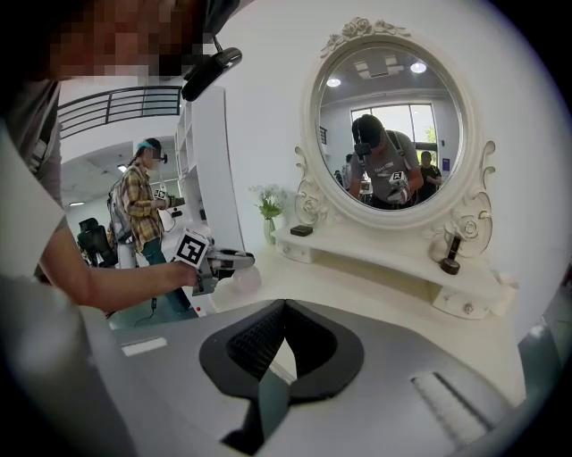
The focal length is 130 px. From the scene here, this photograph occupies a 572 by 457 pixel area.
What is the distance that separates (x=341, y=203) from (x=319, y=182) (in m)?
0.109

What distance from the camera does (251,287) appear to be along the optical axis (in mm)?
356

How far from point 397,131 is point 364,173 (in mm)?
172

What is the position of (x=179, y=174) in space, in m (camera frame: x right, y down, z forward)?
(-1.257, -0.646, 1.252)

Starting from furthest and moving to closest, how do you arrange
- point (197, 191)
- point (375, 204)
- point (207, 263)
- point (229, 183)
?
point (197, 191) > point (229, 183) > point (375, 204) > point (207, 263)

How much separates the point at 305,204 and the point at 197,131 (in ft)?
3.164

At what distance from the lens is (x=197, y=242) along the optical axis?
0.272 meters

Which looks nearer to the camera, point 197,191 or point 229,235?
point 229,235

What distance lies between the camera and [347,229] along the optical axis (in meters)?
0.447

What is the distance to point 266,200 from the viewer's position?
565 mm

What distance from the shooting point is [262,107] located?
0.543 metres

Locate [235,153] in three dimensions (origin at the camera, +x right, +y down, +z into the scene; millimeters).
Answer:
(-372, -550, 850)

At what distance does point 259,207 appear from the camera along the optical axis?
23.36 inches

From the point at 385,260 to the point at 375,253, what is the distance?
0.043 meters

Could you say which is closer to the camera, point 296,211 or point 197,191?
point 296,211

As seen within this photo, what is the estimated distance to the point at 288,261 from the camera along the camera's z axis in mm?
494

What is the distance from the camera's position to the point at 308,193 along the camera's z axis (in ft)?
1.662

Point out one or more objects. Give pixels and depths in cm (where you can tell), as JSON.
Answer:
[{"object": "bottle", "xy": [245, 277], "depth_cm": 34.4}, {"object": "plaid shirt", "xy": [140, 213]}]
